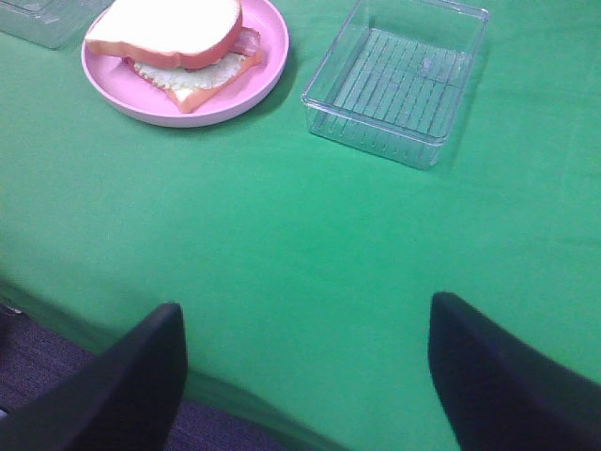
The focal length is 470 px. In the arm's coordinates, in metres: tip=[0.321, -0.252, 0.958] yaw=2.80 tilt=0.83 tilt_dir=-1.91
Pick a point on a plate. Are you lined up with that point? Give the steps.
Plate: pixel (146, 103)
Where the gripper would land if it went straight down: (290, 402)
Offset right in the picture ≈ -0.137 m
Offset up in the picture ≈ 0.262 m
Picture right, in the arm's axes = (cos(yaw), sin(yaw)) = (cos(2.80), sin(2.80)) = (-0.942, 0.335)
Picture up, in the arm's axes = (-sin(yaw), cos(yaw)) = (-0.335, -0.942)
Move = offset right × picture right + offset up × picture up = -0.137 × (-0.942, 0.335) + 0.262 × (-0.335, -0.942) = (0.041, -0.293) m
Goal = tip + move = (0.321, -0.252) + (0.041, -0.293) = (0.362, -0.545) m
Distance to move = √(0.041² + (-0.293)²) = 0.296 m
Lined up (within 0.02 m)? 0.296 ≥ 0.02, so no
